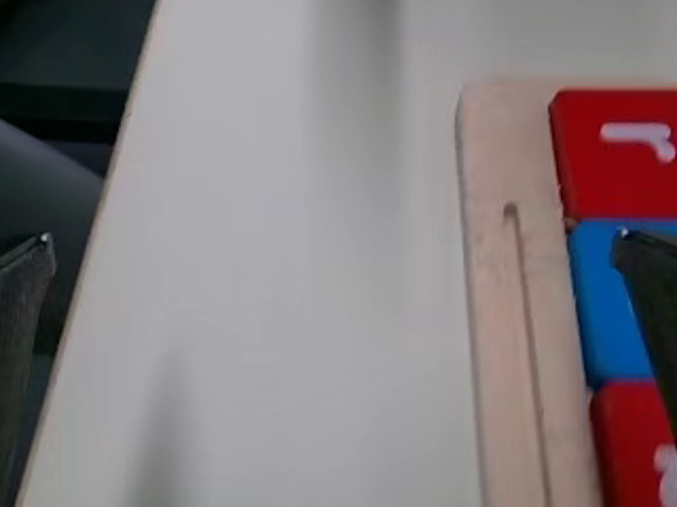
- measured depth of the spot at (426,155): 191 mm
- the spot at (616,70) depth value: 202 mm
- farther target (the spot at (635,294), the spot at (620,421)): the spot at (620,421)
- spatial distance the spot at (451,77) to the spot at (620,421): 91 mm
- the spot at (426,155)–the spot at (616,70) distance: 52 mm
